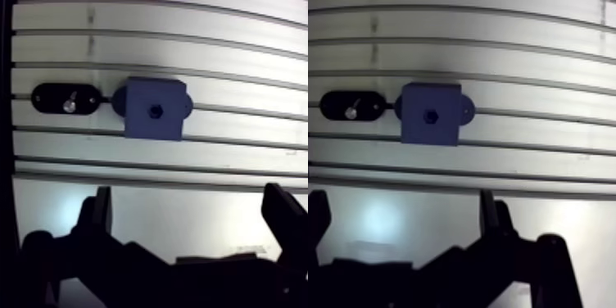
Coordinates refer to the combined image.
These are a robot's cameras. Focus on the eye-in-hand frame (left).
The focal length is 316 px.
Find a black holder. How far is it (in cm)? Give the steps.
Position in the image: (46, 97)
Edge pixels: (30, 97), (108, 100)
Size in pixels = √((108 − 30)² + (100 − 97)²) = 78 px
Physical size ≈ 11.7 cm
Depth = focal length × physical size / size in pixels = 316 × 11.7 / 78 = 47.4 cm
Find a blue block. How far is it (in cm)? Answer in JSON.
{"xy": [148, 127], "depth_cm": 40.0}
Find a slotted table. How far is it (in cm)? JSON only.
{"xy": [264, 156], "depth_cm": 48.5}
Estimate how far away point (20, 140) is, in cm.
47.9
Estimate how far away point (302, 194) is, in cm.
49.5
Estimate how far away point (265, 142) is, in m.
0.479
